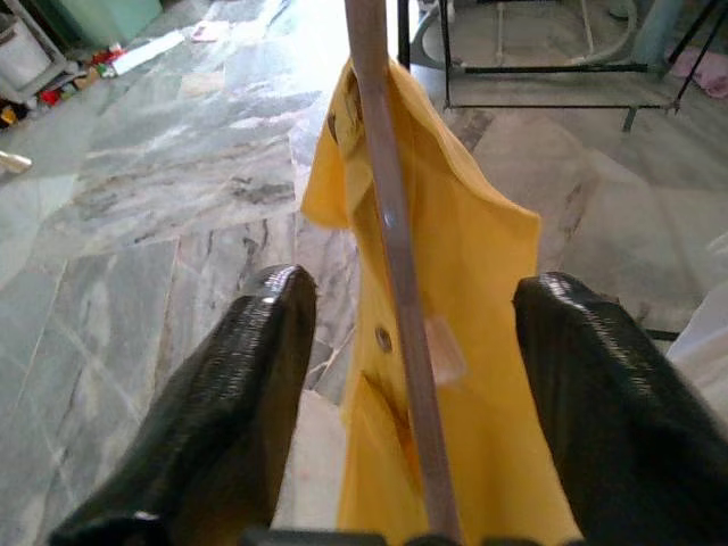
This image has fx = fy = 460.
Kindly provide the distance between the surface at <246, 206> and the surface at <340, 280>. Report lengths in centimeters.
Approximately 35.1 centimeters

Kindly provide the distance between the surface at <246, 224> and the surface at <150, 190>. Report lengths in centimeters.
Approximately 32.8 centimeters

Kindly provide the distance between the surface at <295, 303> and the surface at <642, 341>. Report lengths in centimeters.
Approximately 5.6 centimeters

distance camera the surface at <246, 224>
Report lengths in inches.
Approximately 45.6 inches

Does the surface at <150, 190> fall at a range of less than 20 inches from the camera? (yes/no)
No

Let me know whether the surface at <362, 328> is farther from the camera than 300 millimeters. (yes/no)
No

